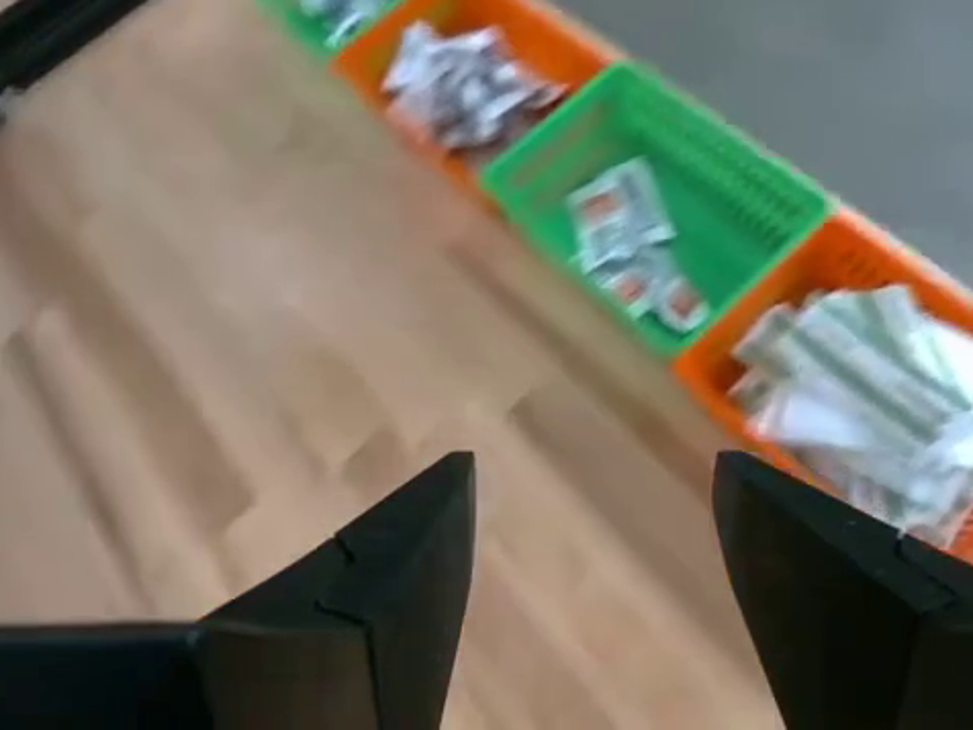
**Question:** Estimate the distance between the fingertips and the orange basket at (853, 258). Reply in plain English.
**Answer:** My estimate: 26.5 centimetres.

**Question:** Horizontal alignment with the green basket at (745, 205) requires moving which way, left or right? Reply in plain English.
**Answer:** I'd say right.

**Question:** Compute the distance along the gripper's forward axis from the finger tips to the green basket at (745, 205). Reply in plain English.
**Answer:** 27.5 centimetres forward.

